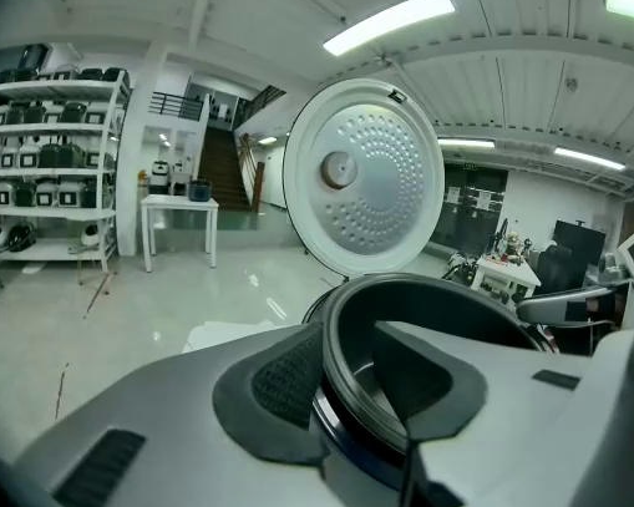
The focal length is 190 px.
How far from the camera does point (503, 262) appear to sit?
1424 millimetres

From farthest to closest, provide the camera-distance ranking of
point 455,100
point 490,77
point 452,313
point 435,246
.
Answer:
point 435,246, point 455,100, point 490,77, point 452,313

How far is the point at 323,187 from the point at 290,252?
292.0 cm

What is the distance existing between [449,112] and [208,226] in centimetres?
409.7

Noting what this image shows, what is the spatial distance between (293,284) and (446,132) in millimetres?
3716

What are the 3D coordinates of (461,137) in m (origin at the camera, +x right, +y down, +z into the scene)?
(2.347, -1.894, 2.182)

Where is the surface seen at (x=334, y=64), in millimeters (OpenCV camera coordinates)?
(134, -2528, 1794)

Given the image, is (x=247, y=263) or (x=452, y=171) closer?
(x=247, y=263)

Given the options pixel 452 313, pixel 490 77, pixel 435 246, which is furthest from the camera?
pixel 435 246

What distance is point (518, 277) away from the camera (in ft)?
3.508

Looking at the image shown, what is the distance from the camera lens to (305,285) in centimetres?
218.1

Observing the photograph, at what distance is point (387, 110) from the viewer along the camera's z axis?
0.650ft

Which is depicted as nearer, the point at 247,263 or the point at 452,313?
the point at 452,313

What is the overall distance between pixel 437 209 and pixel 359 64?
2.756 metres

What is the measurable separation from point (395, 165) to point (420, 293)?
178 mm

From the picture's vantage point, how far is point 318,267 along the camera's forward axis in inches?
105.70

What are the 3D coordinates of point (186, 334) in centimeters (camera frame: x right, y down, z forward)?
(-95.8, 60.0, 123.4)

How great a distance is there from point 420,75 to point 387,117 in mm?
2730

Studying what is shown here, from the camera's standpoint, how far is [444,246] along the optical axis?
4.148 meters

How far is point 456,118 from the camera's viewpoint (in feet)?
7.135

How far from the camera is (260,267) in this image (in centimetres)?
245.8

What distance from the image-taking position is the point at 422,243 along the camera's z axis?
0.281 meters
